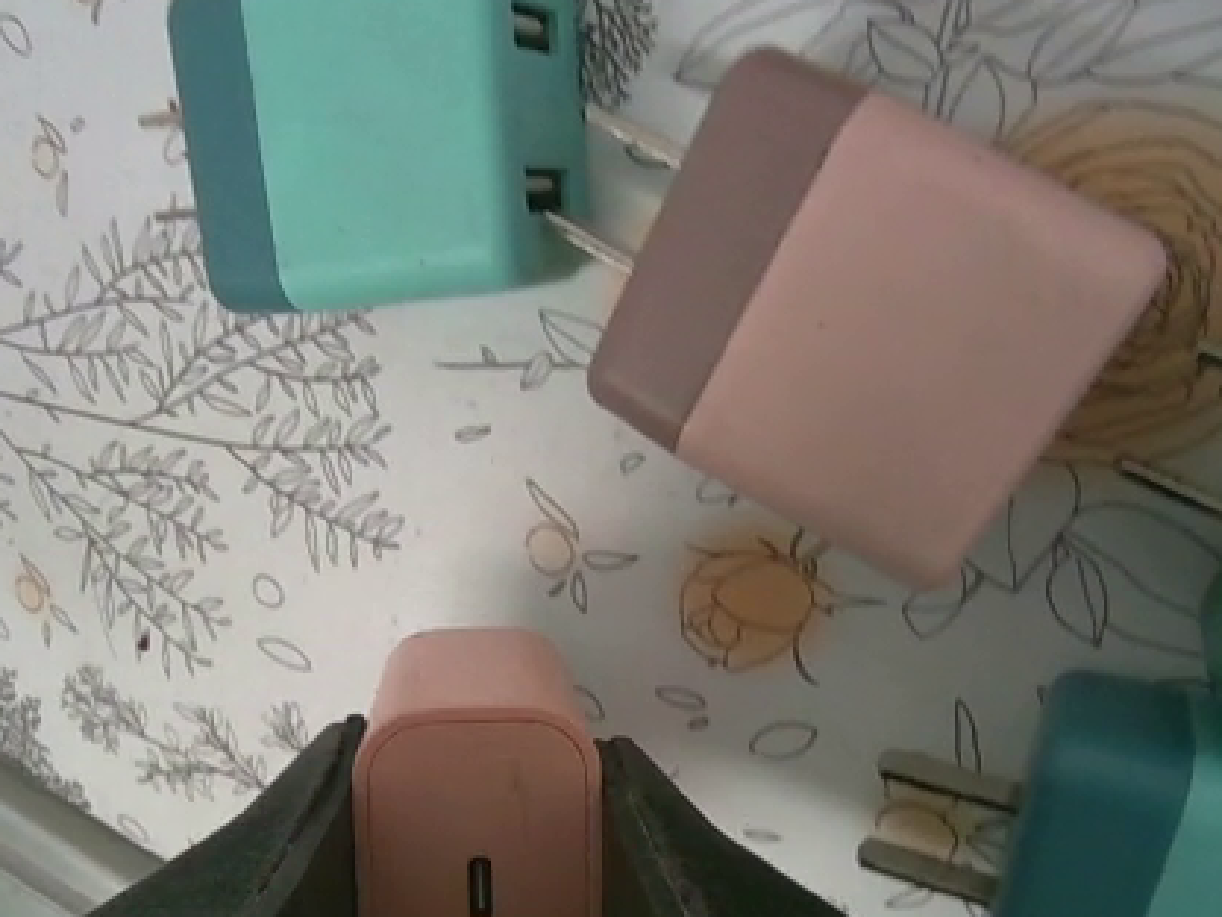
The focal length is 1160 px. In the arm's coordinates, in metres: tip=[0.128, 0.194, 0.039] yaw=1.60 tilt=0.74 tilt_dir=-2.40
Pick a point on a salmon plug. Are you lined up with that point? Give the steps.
Salmon plug: at (483, 912)
Going straight down, the gripper lands at: (583, 684)
Error right in the image ≈ 0.013 m (measured in the arm's xy plane; from this camera angle, the point appears left of the landing spot)
Error up in the image ≈ -0.006 m
Image right, in the arm's axes = (cos(yaw), sin(yaw)) = (cos(1.60), sin(1.60)) = (-0.029, 1.000)
Image up, in the arm's axes = (-sin(yaw), cos(yaw)) = (-1.000, -0.029)
Move = error right * image right + error up * image up = 0.013 * (-0.029, 1.000) + (-0.006) * (-1.000, -0.029) = (0.006, 0.013) m
Goal = tip + move = (0.128, 0.194) + (0.006, 0.013) = (0.134, 0.207) m
Length of the move = sqrt(0.006^2 + 0.013^2) = 0.014 m
Lined up (within 0.02 m)? 0.014 < 0.02, so yes
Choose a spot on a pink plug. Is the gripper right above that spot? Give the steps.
Pink plug: at (873, 336)
Going straight down, the gripper lands at: (583, 684)
Error right in the image ≈ 0.044 m
Error up in the image ≈ 0.056 m
Image right, in the arm's axes = (cos(yaw), sin(yaw)) = (cos(1.60), sin(1.60)) = (-0.029, 1.000)
Image up, in the arm's axes = (-sin(yaw), cos(yaw)) = (-1.000, -0.029)
Move = error right * image right + error up * image up = 0.044 * (-0.029, 1.000) + 0.056 * (-1.000, -0.029) = (-0.057, 0.042) m
Goal = tip + move = (0.128, 0.194) + (-0.057, 0.042) = (0.071, 0.236) m
Length of the move = sqrt((-0.057)^2 + 0.042^2) = 0.071 m
Lined up (within 0.02 m)? 0.071 >= 0.02, so no
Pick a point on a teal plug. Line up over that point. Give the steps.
Teal plug: at (389, 116)
Going straight down, the gripper lands at: (583, 684)
Error right in the image ≈ -0.013 m
Error up in the image ≈ 0.077 m
Image right, in the arm's axes = (cos(yaw), sin(yaw)) = (cos(1.60), sin(1.60)) = (-0.029, 1.000)
Image up, in the arm's axes = (-sin(yaw), cos(yaw)) = (-1.000, -0.029)
Move = error right * image right + error up * image up = -0.013 * (-0.029, 1.000) + 0.077 * (-1.000, -0.029) = (-0.077, -0.015) m
Goal = tip + move = (0.128, 0.194) + (-0.077, -0.015) = (0.051, 0.179) m
Length of the move = sqrt((-0.077)^2 + (-0.015)^2) = 0.078 m
Lined up to begin with (within 0.02 m)? 0.078 >= 0.02, so no
